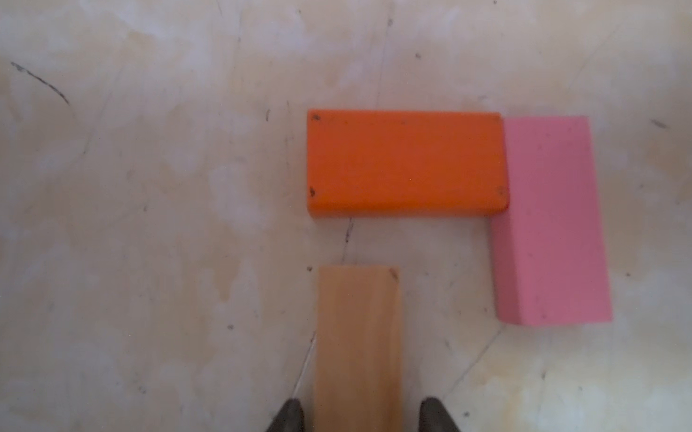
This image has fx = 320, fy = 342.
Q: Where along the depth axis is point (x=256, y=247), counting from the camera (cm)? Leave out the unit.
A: 10.5
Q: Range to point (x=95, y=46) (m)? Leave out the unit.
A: 0.117
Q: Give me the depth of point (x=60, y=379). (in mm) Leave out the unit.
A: 97
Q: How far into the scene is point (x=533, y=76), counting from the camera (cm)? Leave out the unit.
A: 11.8
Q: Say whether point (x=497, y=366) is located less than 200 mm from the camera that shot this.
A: yes
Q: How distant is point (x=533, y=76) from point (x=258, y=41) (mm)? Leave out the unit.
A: 100
